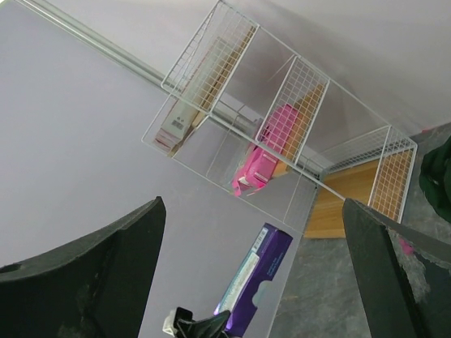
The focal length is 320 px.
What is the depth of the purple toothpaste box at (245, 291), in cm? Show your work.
Physical span ≈ 18.4 cm
Edge pixels: (225, 329), (279, 230)
Span in pixels = √((279 − 225)² + (329 − 230)²) = 113 px
Depth = focal length × physical span / span in pixels = 320 × 18.4 / 113 = 52.1 cm
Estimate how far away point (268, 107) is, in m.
0.800
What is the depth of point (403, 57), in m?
0.536
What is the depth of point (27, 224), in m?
0.676
